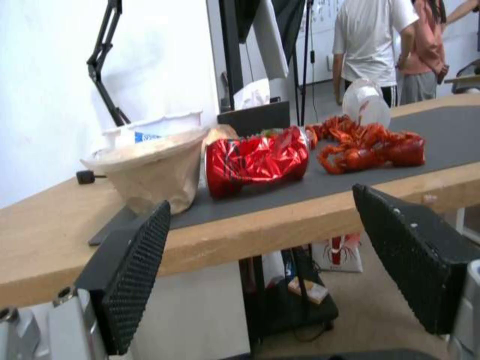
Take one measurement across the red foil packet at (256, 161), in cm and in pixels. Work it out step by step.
True size: about 12.5 cm
Opposite edges: (205, 171), (308, 153)
Size in pixels = sqrt((308 - 205)^2 + (171 - 153)^2) = 105 px
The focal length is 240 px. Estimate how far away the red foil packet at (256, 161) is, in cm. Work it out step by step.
Depth = focal length * true size / size in pixels = 240 * 12.5 / 105 = 28.6 cm
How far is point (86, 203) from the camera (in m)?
0.432
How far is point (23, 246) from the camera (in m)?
0.293
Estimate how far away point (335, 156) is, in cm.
31.1
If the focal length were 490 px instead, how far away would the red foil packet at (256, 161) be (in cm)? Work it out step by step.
Depth = focal length * true size / size in pixels = 490 * 12.5 / 105 = 58.3 cm
